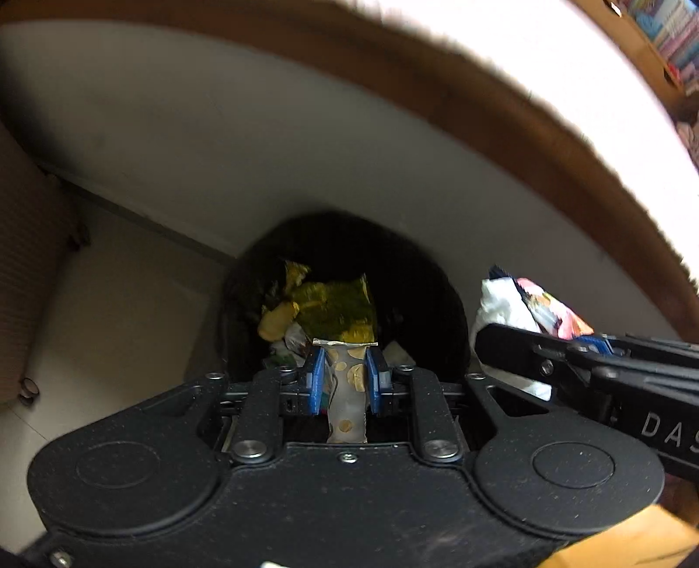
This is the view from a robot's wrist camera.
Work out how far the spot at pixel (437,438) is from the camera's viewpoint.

6.3 centimetres

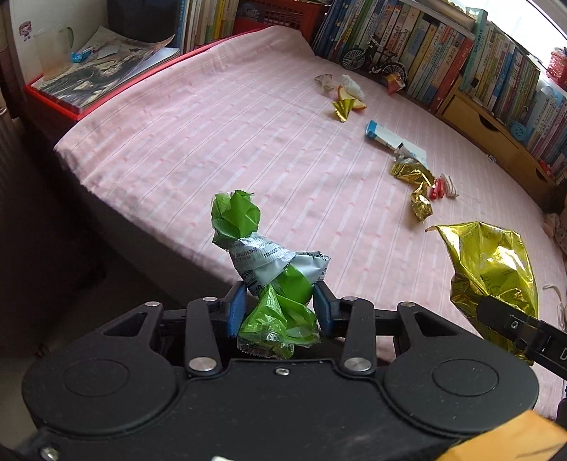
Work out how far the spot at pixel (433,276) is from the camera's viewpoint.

28.1 centimetres

